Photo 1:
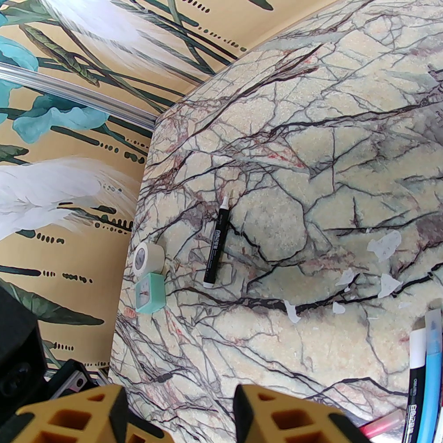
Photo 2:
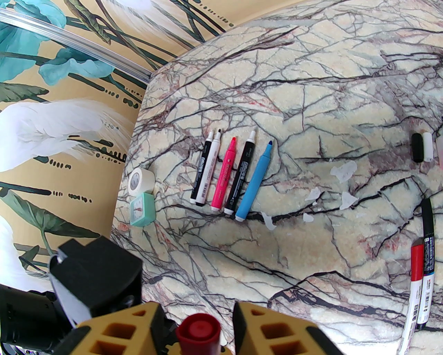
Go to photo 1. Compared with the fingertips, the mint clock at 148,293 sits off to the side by 6.2 cm left.
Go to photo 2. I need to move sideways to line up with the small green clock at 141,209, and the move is 12.5 cm left.
